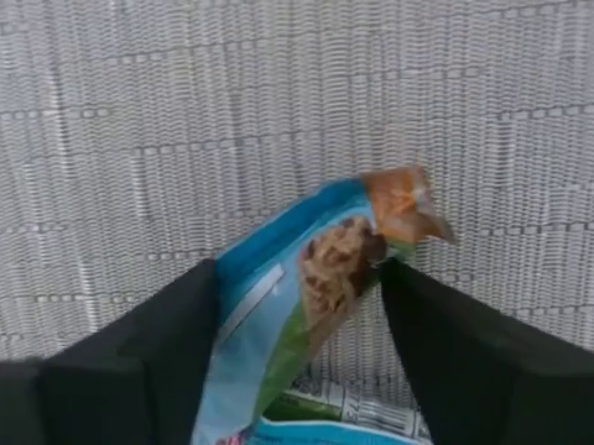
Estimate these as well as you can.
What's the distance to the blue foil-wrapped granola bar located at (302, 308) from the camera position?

0.097 m

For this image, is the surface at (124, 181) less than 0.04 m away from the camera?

No

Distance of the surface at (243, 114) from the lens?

0.101 m

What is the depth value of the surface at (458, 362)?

0.077 m

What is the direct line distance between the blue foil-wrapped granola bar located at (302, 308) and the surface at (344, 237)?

0.020 m

